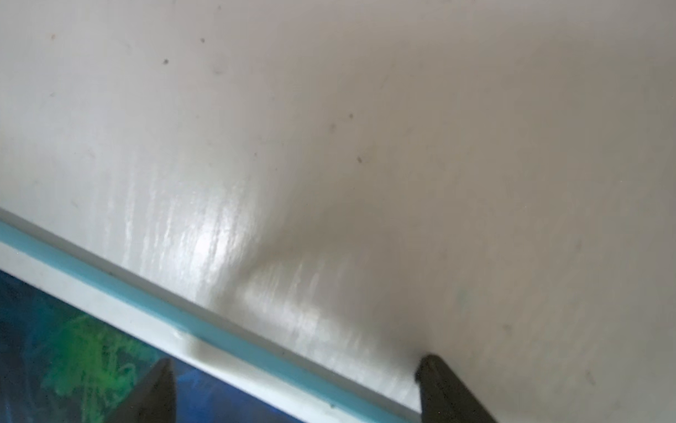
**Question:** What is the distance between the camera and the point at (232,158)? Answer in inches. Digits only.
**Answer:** 3.7

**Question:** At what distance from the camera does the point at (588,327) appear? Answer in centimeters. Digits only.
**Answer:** 10.4

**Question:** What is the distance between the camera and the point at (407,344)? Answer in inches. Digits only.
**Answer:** 4.3

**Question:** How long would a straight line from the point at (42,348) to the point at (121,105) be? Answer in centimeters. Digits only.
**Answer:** 8.3

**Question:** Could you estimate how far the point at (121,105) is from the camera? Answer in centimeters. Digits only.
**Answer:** 9.0

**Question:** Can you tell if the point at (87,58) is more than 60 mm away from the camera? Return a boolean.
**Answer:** true

